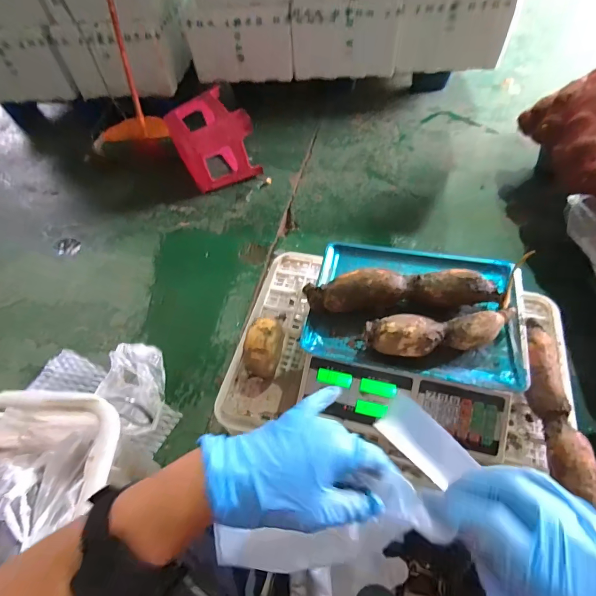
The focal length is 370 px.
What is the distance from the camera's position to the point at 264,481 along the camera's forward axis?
238mm

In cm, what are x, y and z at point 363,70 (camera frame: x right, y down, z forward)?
(30.7, -107.6, 172.7)

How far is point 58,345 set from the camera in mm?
1144

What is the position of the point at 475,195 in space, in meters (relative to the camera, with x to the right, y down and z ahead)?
(0.690, -0.398, 1.417)

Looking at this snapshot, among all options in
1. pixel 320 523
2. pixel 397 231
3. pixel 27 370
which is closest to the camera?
pixel 320 523

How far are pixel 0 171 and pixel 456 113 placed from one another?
218.9cm

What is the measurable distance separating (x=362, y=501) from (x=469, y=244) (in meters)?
1.19

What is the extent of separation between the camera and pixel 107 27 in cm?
151.3

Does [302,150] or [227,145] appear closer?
[227,145]

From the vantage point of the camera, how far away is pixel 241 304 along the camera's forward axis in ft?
3.85

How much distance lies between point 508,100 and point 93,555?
229.1 cm

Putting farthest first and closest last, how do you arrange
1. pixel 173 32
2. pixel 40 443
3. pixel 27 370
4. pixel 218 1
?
pixel 173 32 > pixel 218 1 > pixel 27 370 > pixel 40 443

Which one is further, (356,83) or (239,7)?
(356,83)

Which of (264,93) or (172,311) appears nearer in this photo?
(172,311)

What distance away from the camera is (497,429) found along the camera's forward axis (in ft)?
1.80

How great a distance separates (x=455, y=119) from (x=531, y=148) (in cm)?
39.1

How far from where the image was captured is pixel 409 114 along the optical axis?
1.81 meters

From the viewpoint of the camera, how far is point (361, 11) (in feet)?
5.14

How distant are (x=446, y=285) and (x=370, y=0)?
156.5cm

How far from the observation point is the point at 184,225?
1403 millimetres

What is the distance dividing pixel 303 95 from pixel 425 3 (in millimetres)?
669

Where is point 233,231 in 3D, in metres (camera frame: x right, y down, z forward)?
(-0.241, -0.250, 1.372)

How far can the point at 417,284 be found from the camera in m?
0.59
